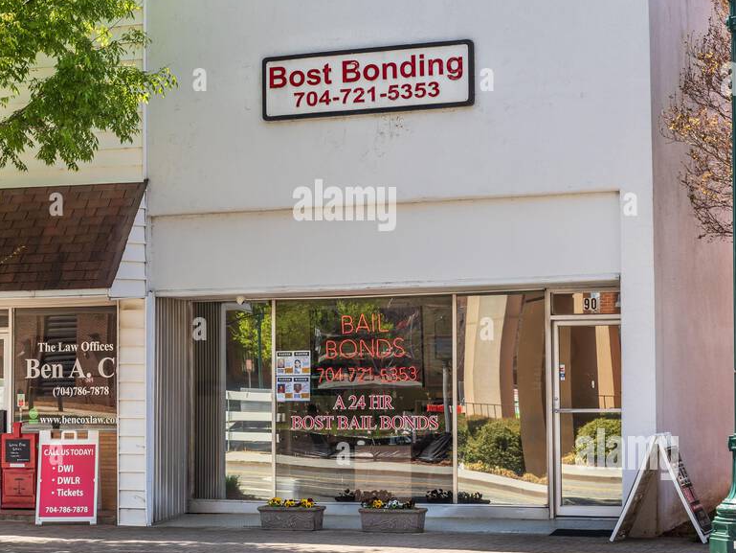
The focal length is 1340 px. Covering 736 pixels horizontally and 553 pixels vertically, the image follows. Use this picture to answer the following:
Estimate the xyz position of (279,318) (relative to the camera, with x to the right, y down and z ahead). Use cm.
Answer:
(-105, 50, 1595)

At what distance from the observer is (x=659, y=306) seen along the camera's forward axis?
46.5 ft

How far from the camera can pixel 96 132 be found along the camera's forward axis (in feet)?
52.8

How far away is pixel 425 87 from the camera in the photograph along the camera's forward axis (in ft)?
48.5

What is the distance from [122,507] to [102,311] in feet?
7.84

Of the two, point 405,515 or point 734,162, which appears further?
point 405,515

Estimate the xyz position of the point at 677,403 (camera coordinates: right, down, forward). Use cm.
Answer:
(339, 139, 1480)

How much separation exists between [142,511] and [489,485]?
3978mm

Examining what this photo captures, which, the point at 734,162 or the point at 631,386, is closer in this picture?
the point at 734,162

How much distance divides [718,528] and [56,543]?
22.0 ft

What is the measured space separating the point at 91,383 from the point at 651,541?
6.90 meters

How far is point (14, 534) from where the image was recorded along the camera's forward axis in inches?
572

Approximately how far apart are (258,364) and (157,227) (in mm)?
2040

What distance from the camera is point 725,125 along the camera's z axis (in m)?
14.1

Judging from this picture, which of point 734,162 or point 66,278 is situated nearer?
point 734,162

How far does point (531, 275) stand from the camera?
14.5 m

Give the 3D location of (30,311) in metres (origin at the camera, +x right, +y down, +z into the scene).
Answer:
(-4.21, 0.44, 16.64)

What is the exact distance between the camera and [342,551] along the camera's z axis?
42.1ft

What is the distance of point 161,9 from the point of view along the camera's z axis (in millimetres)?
15899

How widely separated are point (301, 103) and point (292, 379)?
325 centimetres

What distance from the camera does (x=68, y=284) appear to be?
590 inches
